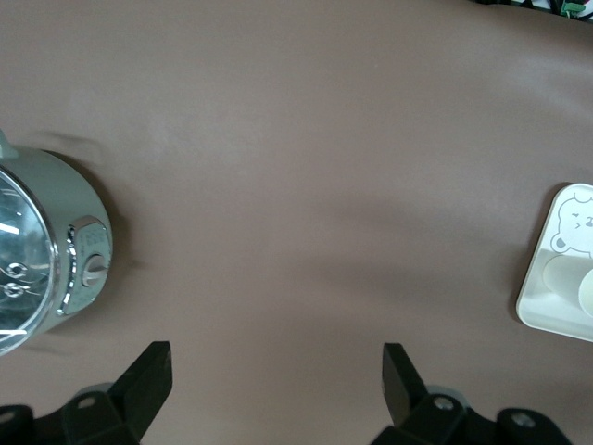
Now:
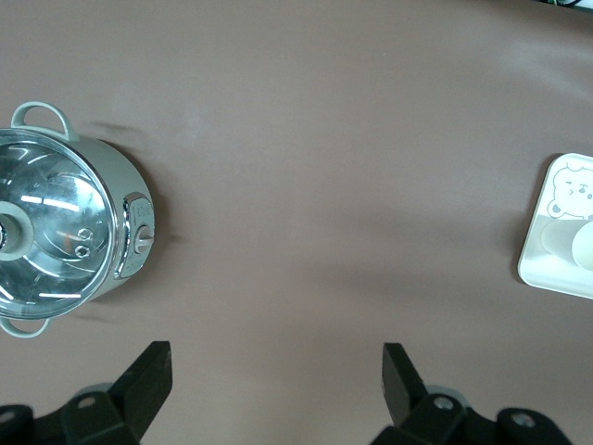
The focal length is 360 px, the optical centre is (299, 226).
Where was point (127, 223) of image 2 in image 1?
[72, 252]
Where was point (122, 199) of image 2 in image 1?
[67, 226]
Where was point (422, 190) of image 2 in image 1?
[413, 218]
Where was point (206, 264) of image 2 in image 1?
[171, 294]
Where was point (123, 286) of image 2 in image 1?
[78, 316]
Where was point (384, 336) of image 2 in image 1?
[368, 377]
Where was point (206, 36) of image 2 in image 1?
[175, 39]
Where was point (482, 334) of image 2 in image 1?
[474, 376]
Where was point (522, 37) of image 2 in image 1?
[529, 52]
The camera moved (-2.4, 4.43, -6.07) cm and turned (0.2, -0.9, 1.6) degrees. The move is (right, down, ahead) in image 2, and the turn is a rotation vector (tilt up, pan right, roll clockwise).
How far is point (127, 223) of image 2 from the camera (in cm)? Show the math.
Match in image 1: (72, 252)
Lens distortion: small
With the camera's turn undone = (72, 252) rotated by (-0.2, 0.9, -1.6) degrees = (81, 259)
Disparity in x = 81 - 127 = -46 px
Pixels from centre = 81 - 299 = -218 px
Depth = (focal length × move right - pixels from centre × move ahead) / disparity = (360 × (-2.4) - (-218) × (-6.07)) / (-46) = (-864 - 1323.26) / (-46) = -2187.26 / (-46) = 47.5 cm
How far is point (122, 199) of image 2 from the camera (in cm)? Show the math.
Match in image 1: (67, 226)
Lens distortion: small
With the camera's turn undone = (67, 226) rotated by (-0.2, 0.9, -1.6) degrees = (75, 234)
Disparity in x = 75 - 122 = -47 px
Pixels from centre = 75 - 299 = -224 px
Depth = (focal length × move right - pixels from centre × move ahead) / disparity = (360 × (-2.4) - (-224) × (-6.07)) / (-47) = (-864 - 1359.68) / (-47) = -2223.68 / (-47) = 47.3 cm
